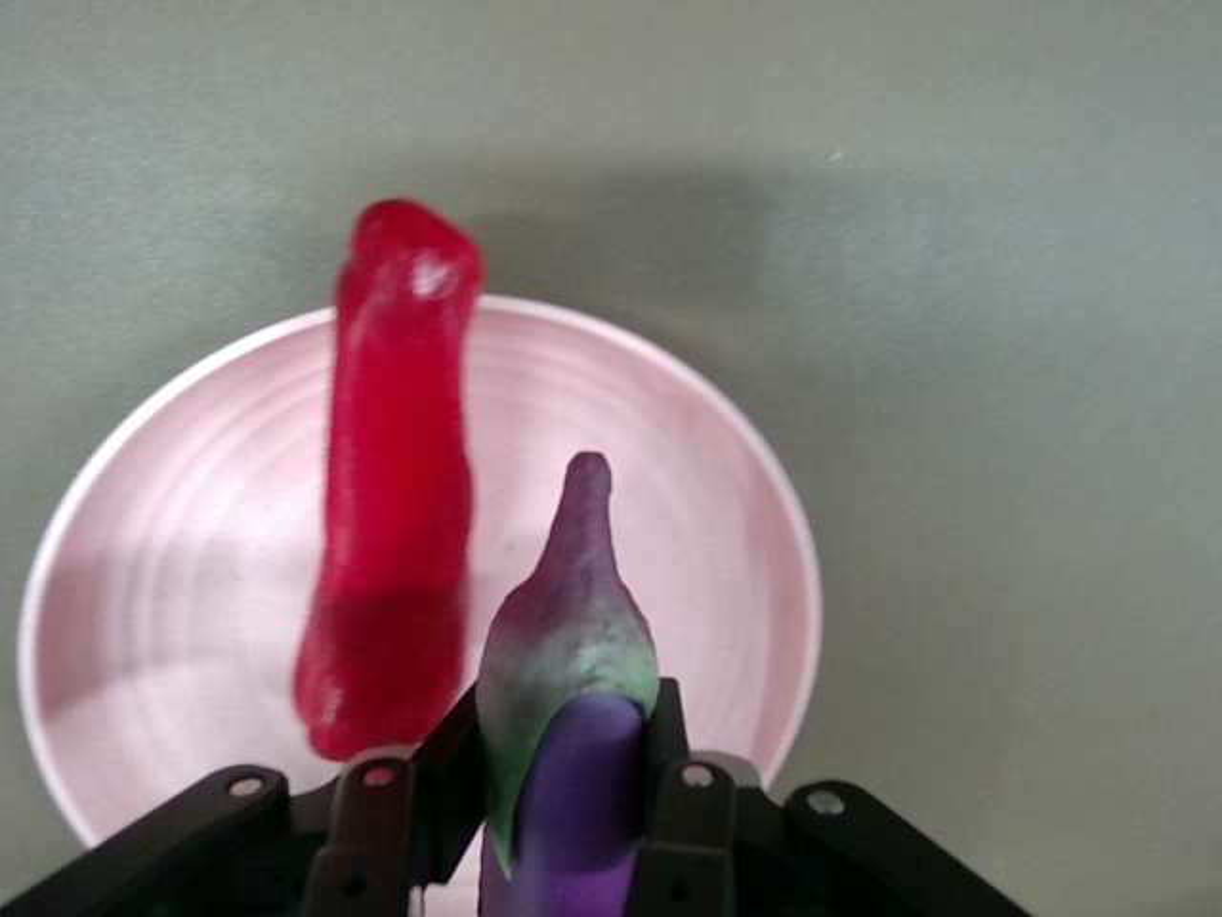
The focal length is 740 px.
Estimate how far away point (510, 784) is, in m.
0.121
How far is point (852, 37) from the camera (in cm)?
19.4
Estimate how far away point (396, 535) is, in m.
0.162
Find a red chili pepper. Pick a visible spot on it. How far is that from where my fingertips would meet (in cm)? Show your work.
Where the fingertips would meet: pixel (570, 746), depth ≈ 16.4 cm
Red chili pepper: pixel (379, 660), depth ≈ 16.9 cm
Forward = object depth - fingertip depth = 16.9 - 16.4 = 0.5 cm
Right of the fingertips ≈ -4.4 cm
Down from the fingertips ≈ -1.8 cm
Total distance = sqrt(forward^2 + right^2 + down^2) = sqrt(0.5^2 + (-4.4)^2 + (-1.8)^2) = 4.8 cm
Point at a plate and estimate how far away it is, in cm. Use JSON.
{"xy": [176, 564], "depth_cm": 18.7}
